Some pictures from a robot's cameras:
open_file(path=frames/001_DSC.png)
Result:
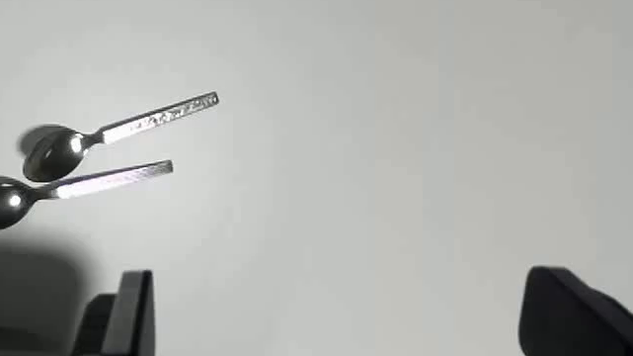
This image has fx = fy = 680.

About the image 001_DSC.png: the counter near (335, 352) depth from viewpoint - 55.8 cm
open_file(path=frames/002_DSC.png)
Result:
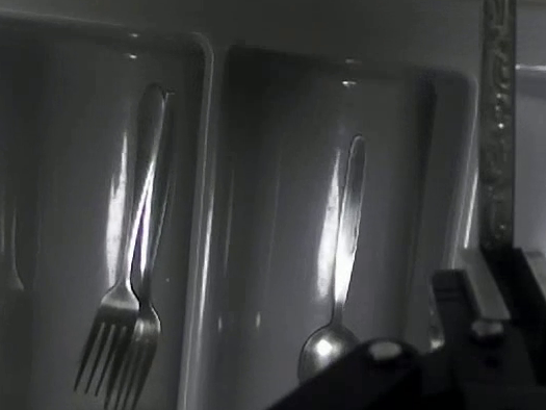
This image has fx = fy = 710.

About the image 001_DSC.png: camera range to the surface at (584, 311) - 14.5 cm
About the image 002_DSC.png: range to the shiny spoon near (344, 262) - 42.3 cm
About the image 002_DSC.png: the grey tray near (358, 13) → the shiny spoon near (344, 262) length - 16.1 cm
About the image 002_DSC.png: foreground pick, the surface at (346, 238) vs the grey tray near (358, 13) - the grey tray near (358, 13)
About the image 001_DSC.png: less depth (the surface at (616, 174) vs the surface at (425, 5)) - the surface at (425, 5)
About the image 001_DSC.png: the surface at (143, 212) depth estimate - 44.5 cm
